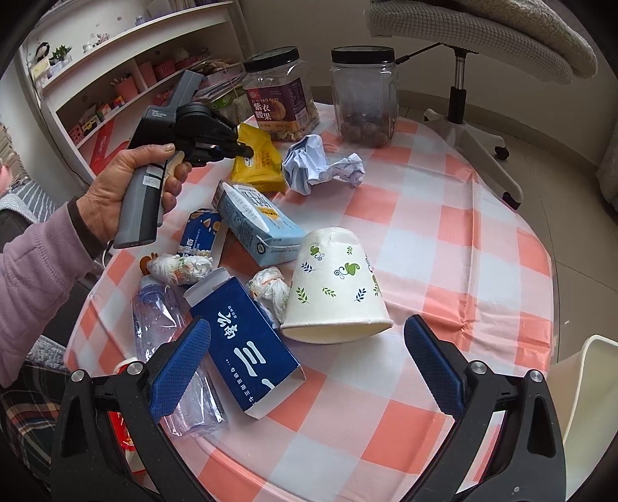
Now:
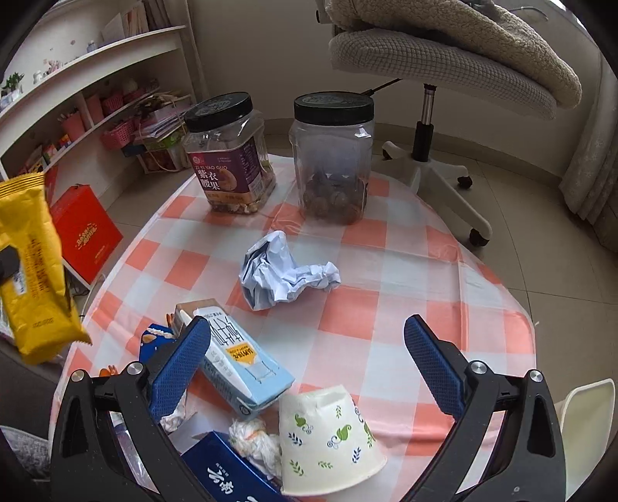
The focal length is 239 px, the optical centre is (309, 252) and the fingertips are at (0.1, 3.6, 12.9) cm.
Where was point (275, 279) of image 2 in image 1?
[311, 166]
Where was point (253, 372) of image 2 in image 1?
[275, 222]
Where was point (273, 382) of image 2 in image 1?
[289, 232]
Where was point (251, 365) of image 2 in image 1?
[274, 220]
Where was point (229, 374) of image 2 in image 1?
[254, 218]
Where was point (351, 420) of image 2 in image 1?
[360, 262]
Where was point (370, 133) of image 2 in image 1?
[391, 71]
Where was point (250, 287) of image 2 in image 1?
[289, 170]
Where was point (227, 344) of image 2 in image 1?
[257, 205]
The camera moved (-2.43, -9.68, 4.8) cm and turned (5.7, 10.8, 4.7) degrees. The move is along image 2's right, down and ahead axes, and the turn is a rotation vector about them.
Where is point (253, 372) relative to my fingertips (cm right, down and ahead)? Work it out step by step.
Match in image 1: (275, 222)
Lens distortion: too large to triangulate
Estimated depth ≈ 17.0 cm
Right of the camera ≈ -4.4 cm
Down from the camera ≈ 9.5 cm
From the fingertips = (right, down, depth) - fingertips = (-4.4, 9.5, 17.0) - (0.1, 3.6, 12.9) = (-4.5, 5.9, 4.1) cm
Between the fingers? no
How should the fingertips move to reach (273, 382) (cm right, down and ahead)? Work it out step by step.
Match in image 1: (289, 232)
Lens distortion: too large to triangulate
Estimated depth ≈ 16.9 cm
Right of the camera ≈ -2.9 cm
Down from the camera ≈ 10.4 cm
From the fingertips = (right, down, depth) - fingertips = (-2.9, 10.4, 16.9) - (0.1, 3.6, 12.9) = (-3.0, 6.8, 4.0) cm
Between the fingers? no
